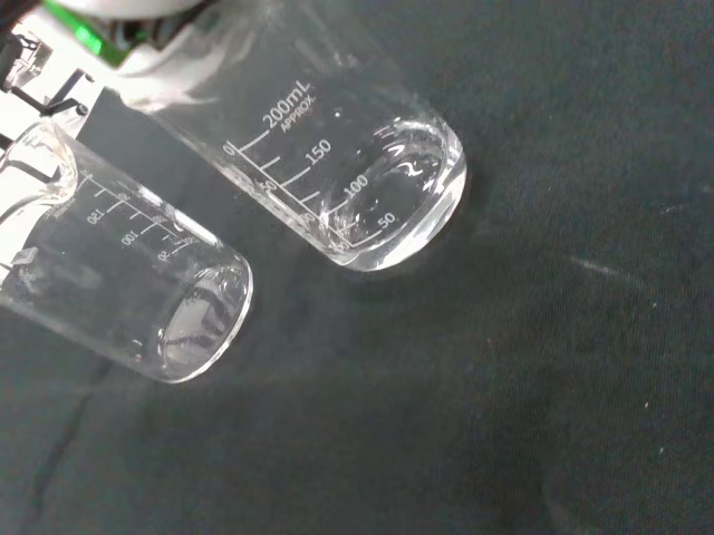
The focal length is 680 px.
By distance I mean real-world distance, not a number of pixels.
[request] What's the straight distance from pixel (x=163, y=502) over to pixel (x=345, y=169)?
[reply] 13.6 cm
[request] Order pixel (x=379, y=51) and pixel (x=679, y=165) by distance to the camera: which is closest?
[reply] pixel (x=679, y=165)
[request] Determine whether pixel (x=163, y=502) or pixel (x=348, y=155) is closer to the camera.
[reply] pixel (x=348, y=155)
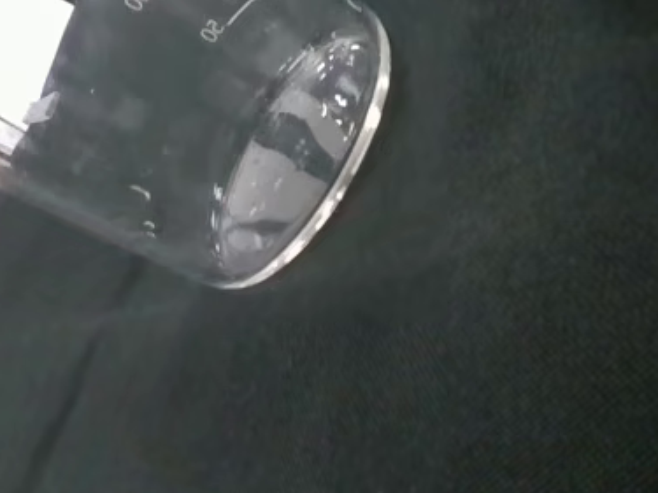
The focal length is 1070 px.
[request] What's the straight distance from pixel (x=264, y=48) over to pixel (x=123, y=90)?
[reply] 2.7 cm
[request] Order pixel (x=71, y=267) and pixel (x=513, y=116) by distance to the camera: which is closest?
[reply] pixel (x=513, y=116)
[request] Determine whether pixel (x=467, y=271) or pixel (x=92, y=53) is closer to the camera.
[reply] pixel (x=467, y=271)
